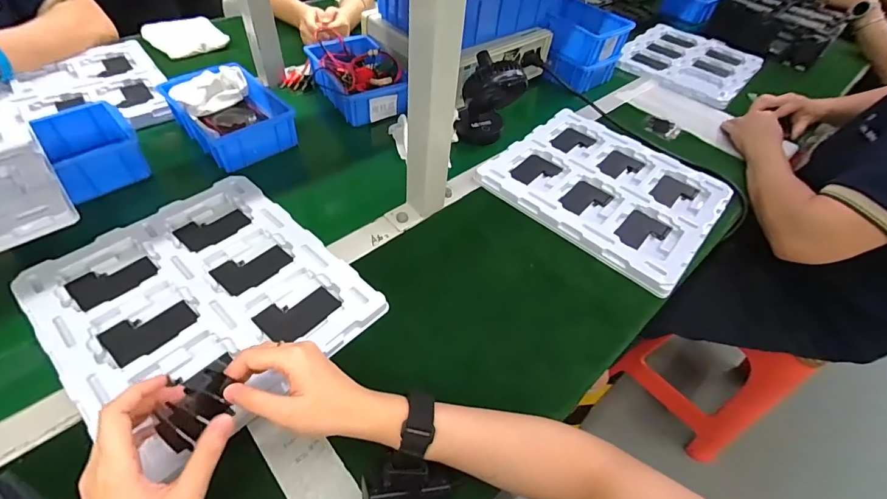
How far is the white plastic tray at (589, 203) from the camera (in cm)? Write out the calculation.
Endpoints: (487, 159), (680, 279)
Actual size ≈ 35.0 cm
Apparent size = √((680 − 487)² + (279 − 159)²) = 227 px
Focal length ≈ 410 px
Depth = focal length × actual size ÷ apparent size = 410 × 35.0 ÷ 227 = 63.2 cm
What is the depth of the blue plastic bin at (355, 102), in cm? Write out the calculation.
Endpoints: (346, 37), (371, 123)
Actual size ≈ 16.1 cm
Apparent size = √((371 − 346)² + (123 − 37)²) = 90 px
Depth = focal length × actual size ÷ apparent size = 410 × 16.1 ÷ 90 = 73.3 cm
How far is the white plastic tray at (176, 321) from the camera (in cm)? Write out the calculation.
Endpoints: (68, 398), (353, 268)
Actual size ≈ 34.9 cm
Apparent size = √((353 − 68)² + (398 − 268)²) = 313 px
Depth = focal length × actual size ÷ apparent size = 410 × 34.9 ÷ 313 = 45.7 cm
